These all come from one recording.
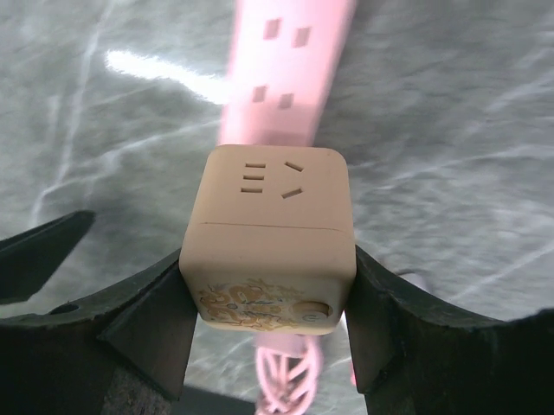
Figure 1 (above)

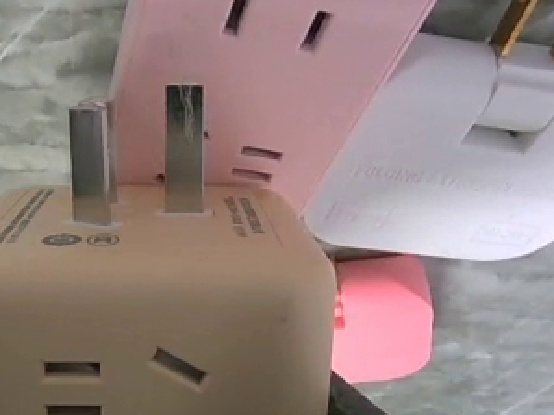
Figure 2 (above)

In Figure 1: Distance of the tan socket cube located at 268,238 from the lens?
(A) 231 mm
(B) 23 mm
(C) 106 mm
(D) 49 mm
C
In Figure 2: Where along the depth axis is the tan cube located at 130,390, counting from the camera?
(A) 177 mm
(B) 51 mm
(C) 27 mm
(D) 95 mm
D
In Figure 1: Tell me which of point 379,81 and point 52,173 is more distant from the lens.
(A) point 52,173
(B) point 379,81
A
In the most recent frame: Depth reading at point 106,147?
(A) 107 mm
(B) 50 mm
A
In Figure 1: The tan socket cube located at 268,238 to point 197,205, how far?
29 mm.
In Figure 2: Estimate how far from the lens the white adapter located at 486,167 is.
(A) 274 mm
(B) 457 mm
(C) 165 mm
C
